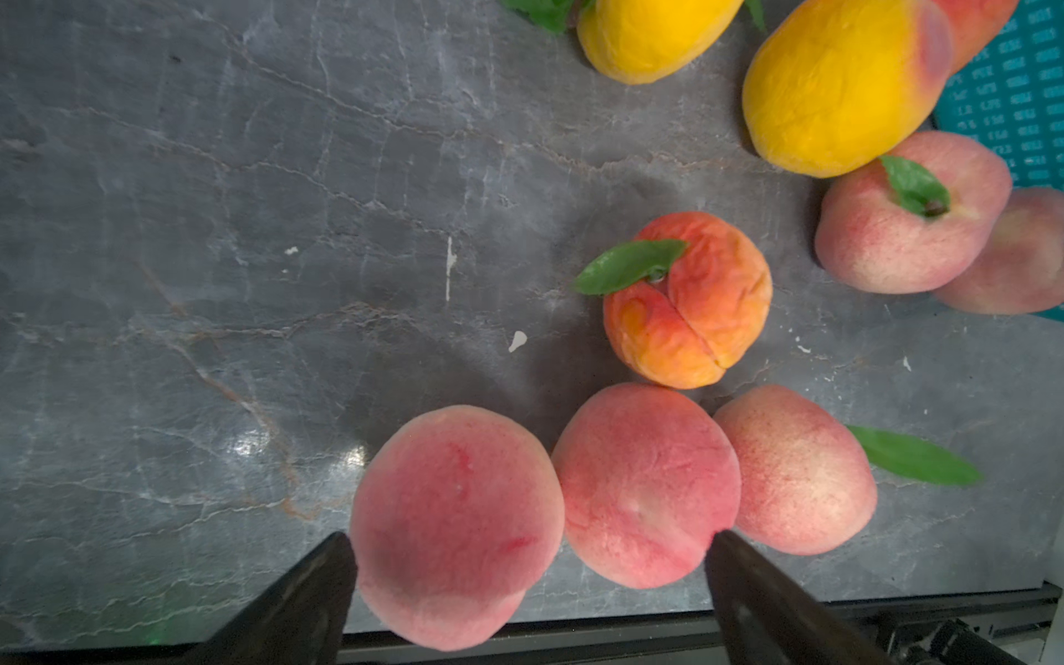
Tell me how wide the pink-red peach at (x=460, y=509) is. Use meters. 0.060 meters.
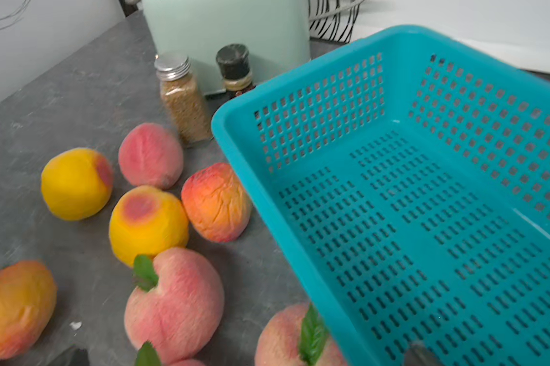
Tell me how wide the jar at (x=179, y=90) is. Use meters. 0.047 meters.
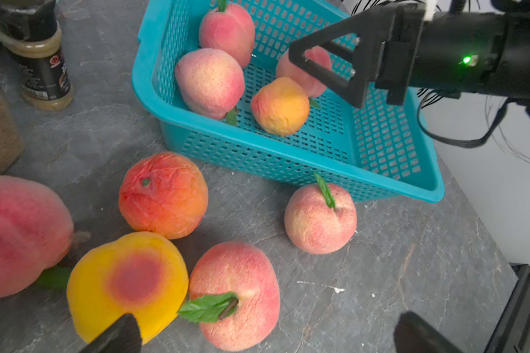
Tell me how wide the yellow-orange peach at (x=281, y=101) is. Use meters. 0.066 meters.
